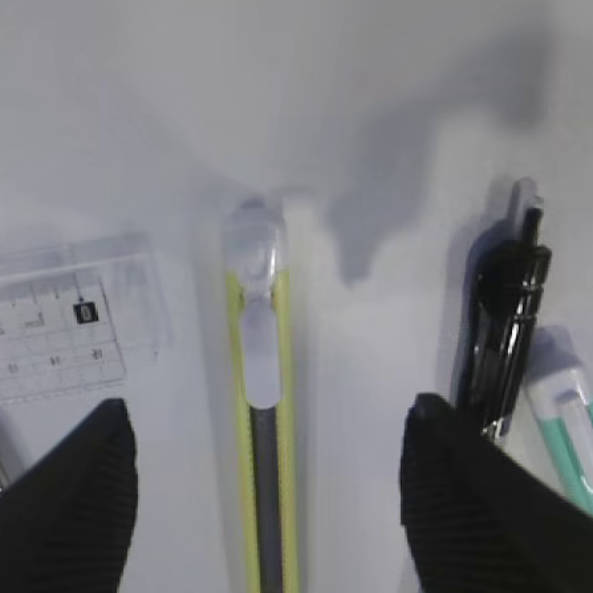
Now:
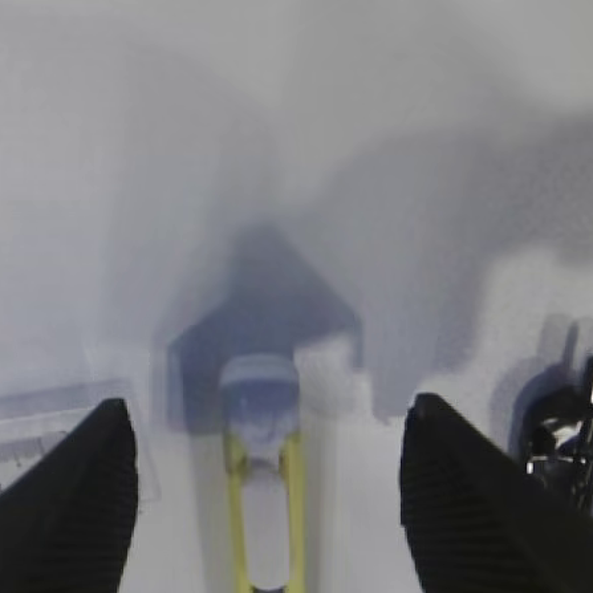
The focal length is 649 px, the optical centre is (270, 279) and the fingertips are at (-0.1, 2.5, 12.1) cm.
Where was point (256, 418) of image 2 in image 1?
[250, 260]
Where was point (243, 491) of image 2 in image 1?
[240, 321]
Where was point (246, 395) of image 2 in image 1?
[241, 239]
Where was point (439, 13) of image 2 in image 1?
out of view
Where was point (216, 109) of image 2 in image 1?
out of view
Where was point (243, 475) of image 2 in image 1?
[240, 307]
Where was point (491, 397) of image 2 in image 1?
[447, 251]
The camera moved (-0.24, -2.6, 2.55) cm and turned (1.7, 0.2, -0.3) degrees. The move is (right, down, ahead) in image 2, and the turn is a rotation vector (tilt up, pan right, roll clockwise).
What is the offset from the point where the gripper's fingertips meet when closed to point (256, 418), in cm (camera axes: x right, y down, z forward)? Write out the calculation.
Match in image 1: (250, 260)
Lens distortion: small
With the camera's turn undone = (250, 260) rotated by (-1.7, -0.2, 0.3) degrees = (248, 279)
Parallax in y = 279 − 418 = -139 px
Pixels from centre = 279 − 279 = 0 px
Depth = (focal length × move down − pixels from centre × move ahead) ÷ parallax = (649 × (-2.6) − 0 × 2.55) ÷ (-139) = (-1687.4 − 0) ÷ (-139) = -1687.4 ÷ (-139) = 12.1 cm
Right of the camera = (x − centre x) × depth ÷ focal length = (256 − 270) × 12.1 ÷ 649 = -0.3 cm
Down from the camera = (y − centre y) × depth ÷ focal length = (418 − 279) × 12.1 ÷ 649 = 2.6 cm
Offset = (right, down, depth) − fingertips = (-0.3, 2.6, 12.1) − (-0.1, 2.5, 12.1) = (-0.2, 0.1, 0.0) cm
Between the fingers? yes
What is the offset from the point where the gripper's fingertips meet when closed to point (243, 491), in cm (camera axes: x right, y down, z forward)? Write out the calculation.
Match in image 1: (240, 321)
Lens distortion: small
With the camera's turn undone = (240, 321) rotated by (-1.7, -0.2, 0.3) degrees = (237, 340)
Parallax in y = 340 − 491 = -151 px
Pixels from centre = 340 − 279 = 61 px
Depth = (focal length × move down − pixels from centre × move ahead) ÷ parallax = (649 × (-2.6) − 61 × 2.55) ÷ (-151) = (-1687.4 − 155.55) ÷ (-151) = -1842.95 ÷ (-151) = 12.2 cm
Right of the camera = (x − centre x) × depth ÷ focal length = (243 − 270) × 12.2 ÷ 649 = -0.5 cm
Down from the camera = (y − centre y) × depth ÷ focal length = (491 − 279) × 12.2 ÷ 649 = 4.0 cm
Offset = (right, down, depth) − fingertips = (-0.5, 4.0, 12.2) − (-0.1, 2.5, 12.1) = (-0.4, 1.5, 0.1) cm
Between the fingers? maybe
